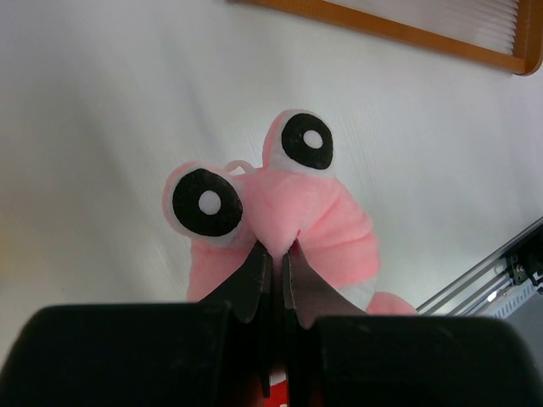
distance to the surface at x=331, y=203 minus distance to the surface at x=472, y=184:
-377 millimetres
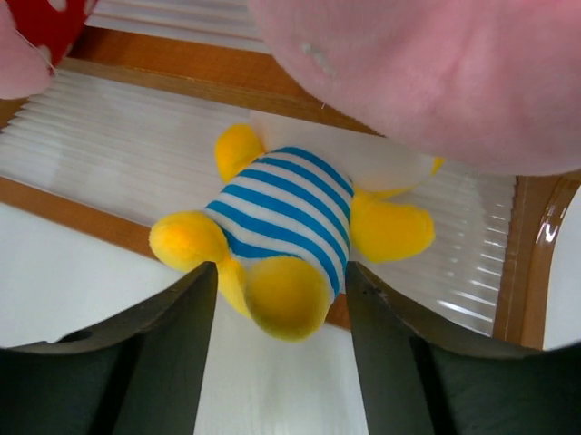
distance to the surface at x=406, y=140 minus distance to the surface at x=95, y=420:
27 millimetres
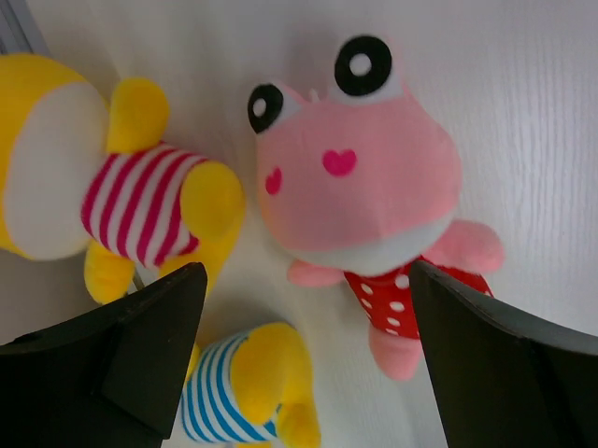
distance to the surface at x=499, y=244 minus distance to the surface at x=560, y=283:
-80 millimetres
